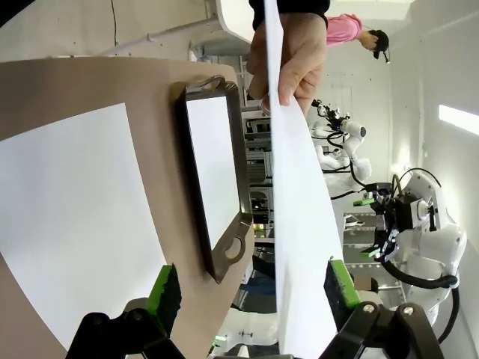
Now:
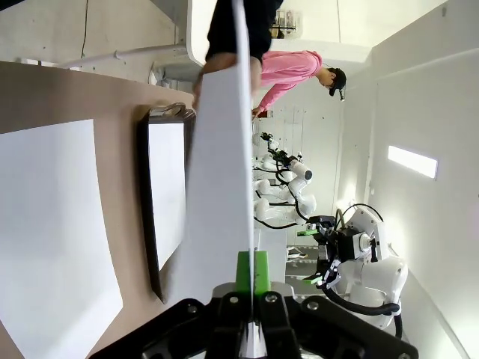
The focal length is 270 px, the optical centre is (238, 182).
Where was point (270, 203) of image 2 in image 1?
[324, 171]
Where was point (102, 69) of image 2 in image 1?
[139, 53]
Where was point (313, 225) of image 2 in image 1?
[370, 193]
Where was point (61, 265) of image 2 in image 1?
[105, 252]
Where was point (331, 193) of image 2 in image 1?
[385, 157]
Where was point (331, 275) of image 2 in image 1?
[389, 246]
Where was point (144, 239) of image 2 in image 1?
[194, 217]
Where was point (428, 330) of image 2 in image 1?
out of view
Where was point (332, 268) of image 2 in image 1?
[390, 239]
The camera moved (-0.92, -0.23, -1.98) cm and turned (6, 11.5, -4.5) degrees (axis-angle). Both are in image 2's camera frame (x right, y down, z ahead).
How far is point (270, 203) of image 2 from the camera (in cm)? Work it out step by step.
In image 1: (324, 171)
Lens distortion: small
With the camera's turn undone = (324, 171) rotated by (-6, -11.5, 4.5) degrees = (267, 204)
Shift in x = 267 - 270 = -3 px, too small to triangulate
Estimated depth ≈ 246.0 cm
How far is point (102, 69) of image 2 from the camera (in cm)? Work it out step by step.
In image 1: (139, 53)
Lens distortion: too large to triangulate
Estimated depth ≈ 156.2 cm
